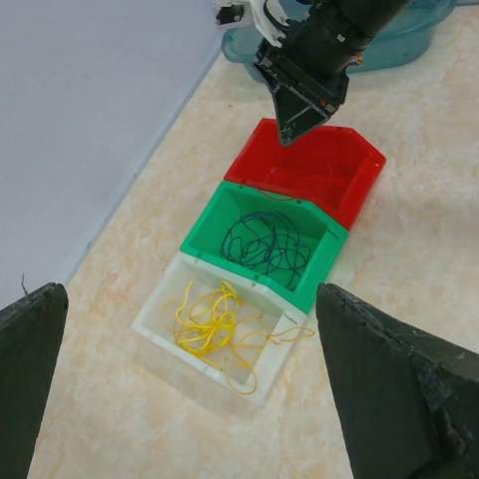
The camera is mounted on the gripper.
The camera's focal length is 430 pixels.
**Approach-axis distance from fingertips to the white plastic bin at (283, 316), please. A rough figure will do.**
178 mm.

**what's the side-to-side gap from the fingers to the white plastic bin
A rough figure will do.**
Right 111 mm.

